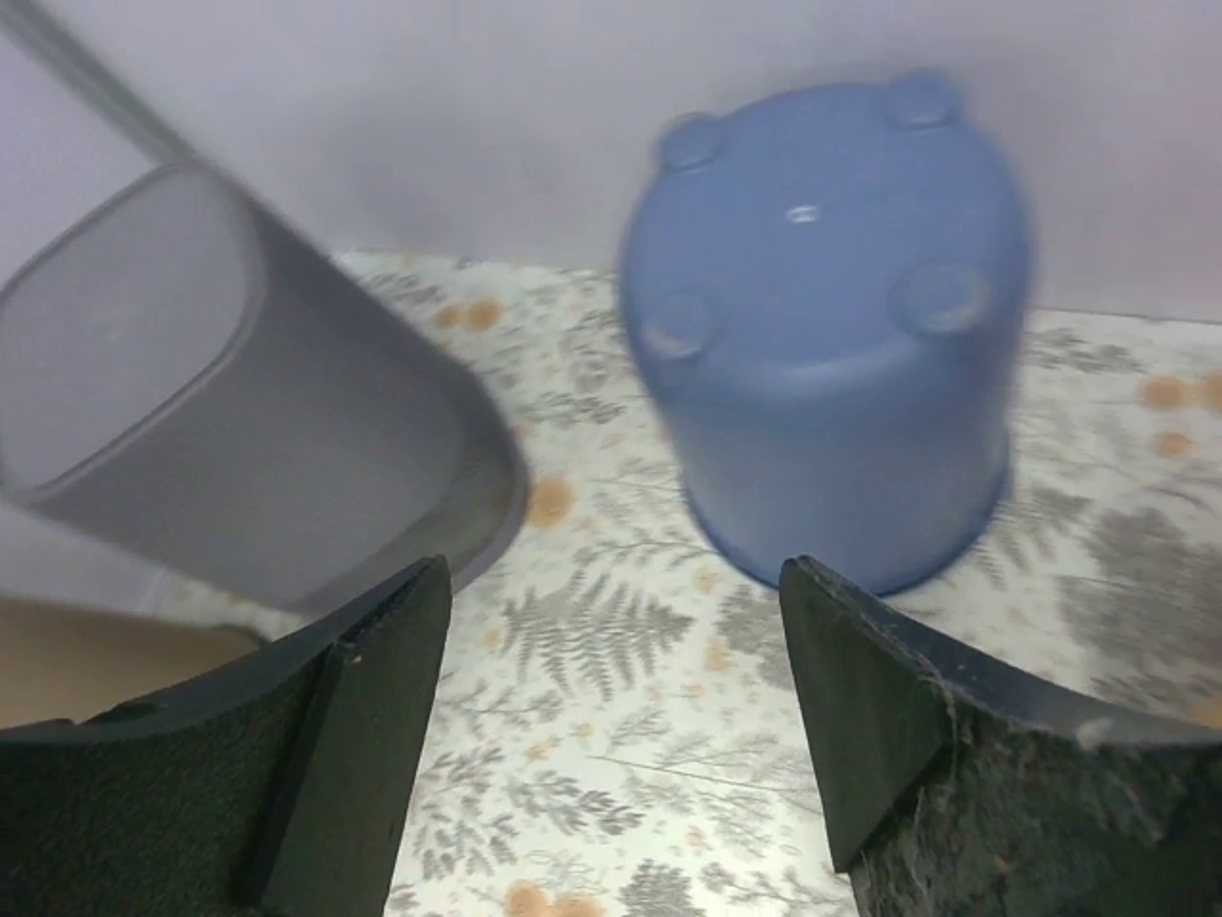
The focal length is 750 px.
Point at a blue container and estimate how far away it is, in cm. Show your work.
Position in the image: (825, 268)
Endpoints: (640, 371), (1023, 315)
Span in pixels = √((1023 − 640)² + (371 − 315)²) = 387 px
Physical span ≈ 16.6 cm
Depth = focal length × physical span / span in pixels = 750 × 16.6 / 387 = 32.2 cm
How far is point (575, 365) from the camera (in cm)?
68.4
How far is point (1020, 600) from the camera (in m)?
0.499
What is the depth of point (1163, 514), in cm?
49.2
